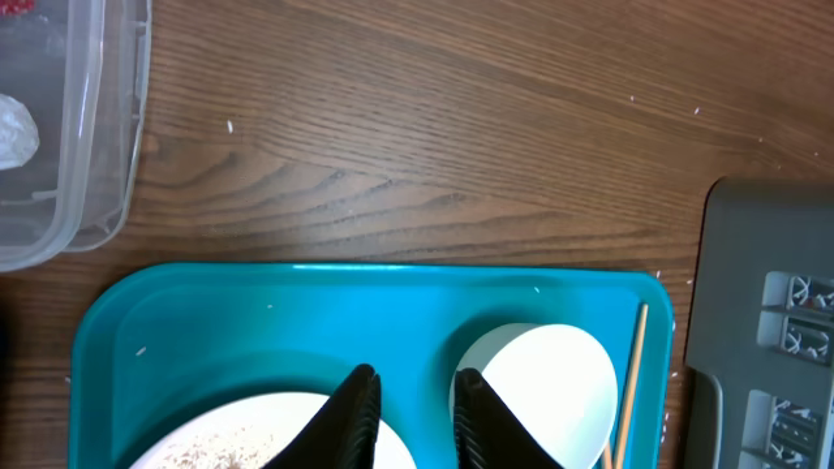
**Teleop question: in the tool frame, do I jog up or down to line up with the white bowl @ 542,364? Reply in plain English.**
In the gripper's frame, the vertical direction toward the white bowl @ 542,364 is down.

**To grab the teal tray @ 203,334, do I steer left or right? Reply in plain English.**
To reach the teal tray @ 203,334, the hand has to go left.

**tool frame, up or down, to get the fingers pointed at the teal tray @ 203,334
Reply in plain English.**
For pointing at the teal tray @ 203,334, the required vertical shift in the gripper's own frame is down.

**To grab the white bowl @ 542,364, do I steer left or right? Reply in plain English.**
To reach the white bowl @ 542,364, the hand has to go right.

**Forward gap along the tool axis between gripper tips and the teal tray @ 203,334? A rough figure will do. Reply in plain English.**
Counting only the direction the gripper points, the teal tray @ 203,334 is ahead of the jaw tips by 12 centimetres.

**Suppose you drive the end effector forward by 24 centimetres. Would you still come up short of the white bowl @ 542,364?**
no

